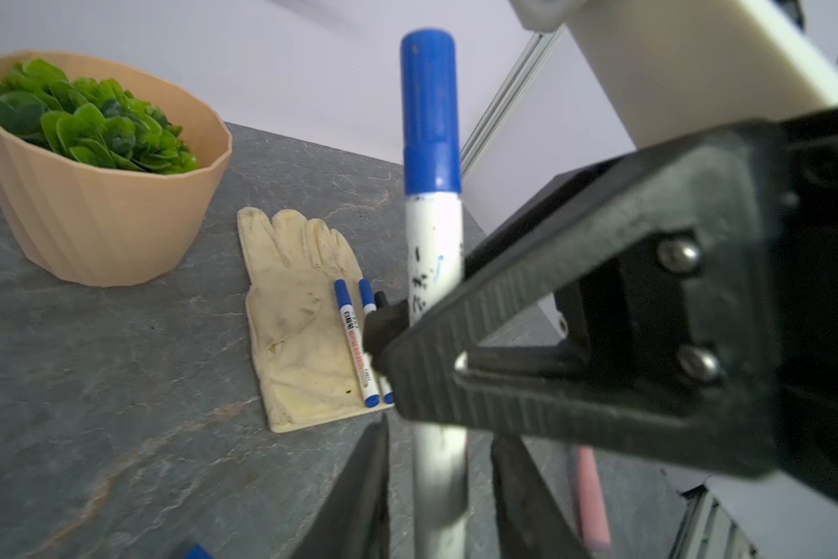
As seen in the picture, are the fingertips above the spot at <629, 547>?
Yes.
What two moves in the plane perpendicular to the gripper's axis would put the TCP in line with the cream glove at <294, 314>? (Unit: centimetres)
Left 13.1 cm / down 12.2 cm.
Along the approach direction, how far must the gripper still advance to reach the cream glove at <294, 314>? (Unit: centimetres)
About 21.7 cm.
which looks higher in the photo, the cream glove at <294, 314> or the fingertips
The cream glove at <294, 314>.
